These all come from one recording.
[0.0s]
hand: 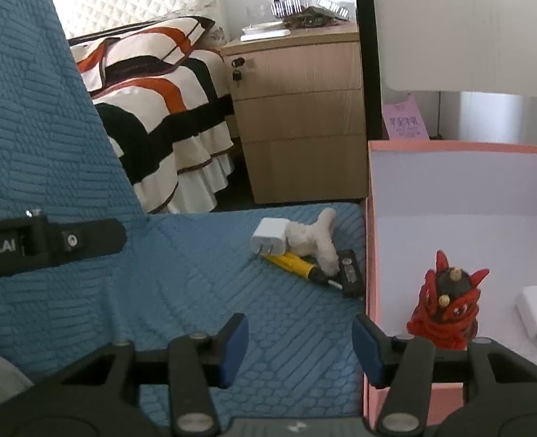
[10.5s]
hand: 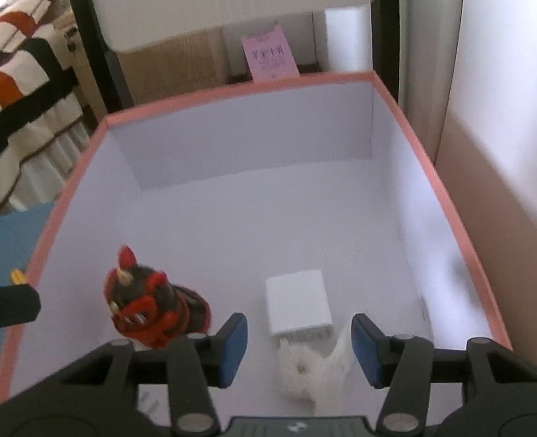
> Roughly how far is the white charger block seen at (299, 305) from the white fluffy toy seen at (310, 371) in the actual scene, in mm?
Around 51mm.
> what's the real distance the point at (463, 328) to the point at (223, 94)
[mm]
Around 304mm.
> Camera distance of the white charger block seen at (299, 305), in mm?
Around 257mm.
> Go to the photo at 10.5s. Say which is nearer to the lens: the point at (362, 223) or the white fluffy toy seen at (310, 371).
The white fluffy toy seen at (310, 371).
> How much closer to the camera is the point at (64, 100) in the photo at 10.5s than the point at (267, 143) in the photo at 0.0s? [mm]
250mm.
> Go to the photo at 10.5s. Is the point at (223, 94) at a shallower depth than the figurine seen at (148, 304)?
No.
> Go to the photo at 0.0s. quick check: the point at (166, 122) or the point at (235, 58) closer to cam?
The point at (166, 122).
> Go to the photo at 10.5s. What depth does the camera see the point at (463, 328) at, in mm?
Around 178mm.
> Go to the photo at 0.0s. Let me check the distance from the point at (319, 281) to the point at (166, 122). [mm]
Around 572mm.
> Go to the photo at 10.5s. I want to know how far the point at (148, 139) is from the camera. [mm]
Around 370mm.
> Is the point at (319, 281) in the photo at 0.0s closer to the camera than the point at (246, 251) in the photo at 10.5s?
No.
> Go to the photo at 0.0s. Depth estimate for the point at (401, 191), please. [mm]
Around 450mm.
